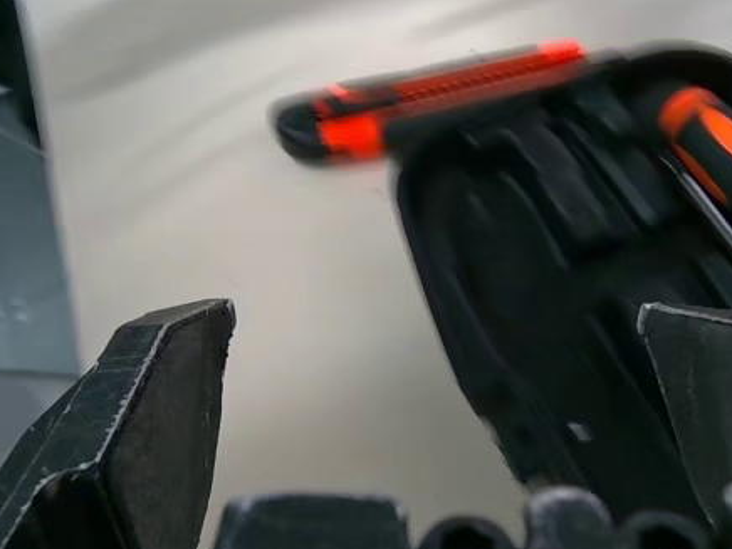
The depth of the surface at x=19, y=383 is 434 mm.
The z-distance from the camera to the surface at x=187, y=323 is 85 mm.
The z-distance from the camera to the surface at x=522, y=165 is 241 mm.
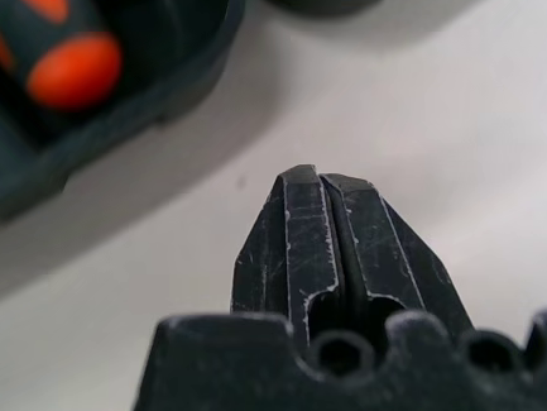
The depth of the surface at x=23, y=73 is 115 mm.
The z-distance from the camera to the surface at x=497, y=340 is 62 mm.
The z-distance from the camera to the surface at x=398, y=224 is 78 mm.
